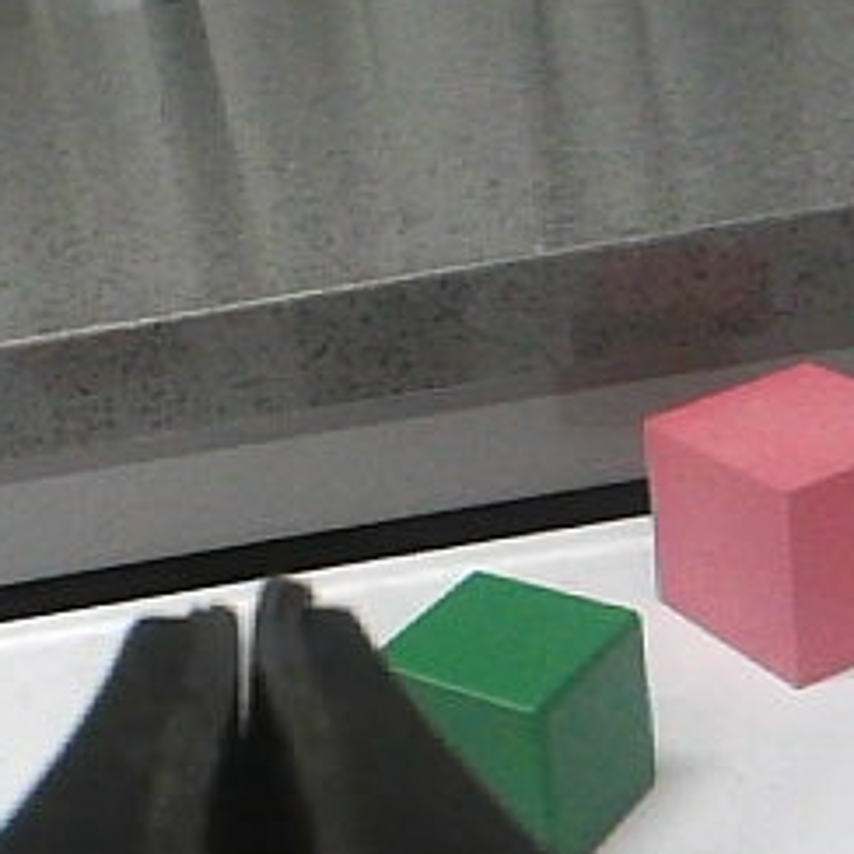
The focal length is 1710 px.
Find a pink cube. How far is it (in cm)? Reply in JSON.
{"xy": [810, 491], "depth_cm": 44.5}
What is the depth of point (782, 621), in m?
0.461
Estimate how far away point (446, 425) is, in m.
0.556
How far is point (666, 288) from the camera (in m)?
0.534
